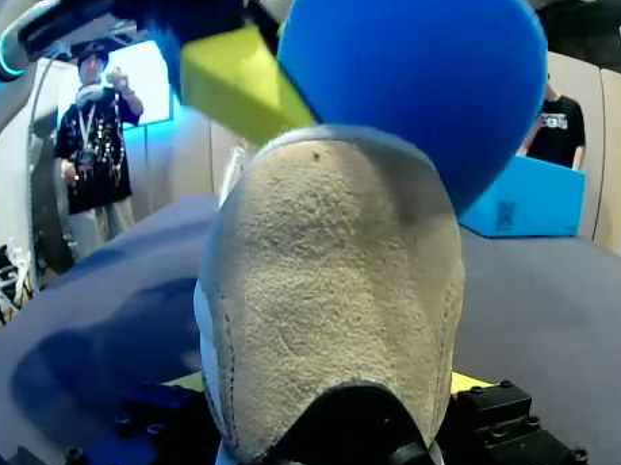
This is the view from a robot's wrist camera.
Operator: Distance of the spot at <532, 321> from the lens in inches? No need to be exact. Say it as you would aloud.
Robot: seven inches
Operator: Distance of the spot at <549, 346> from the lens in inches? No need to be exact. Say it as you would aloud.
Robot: six inches
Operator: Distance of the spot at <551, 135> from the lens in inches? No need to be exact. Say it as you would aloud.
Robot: forty-eight inches
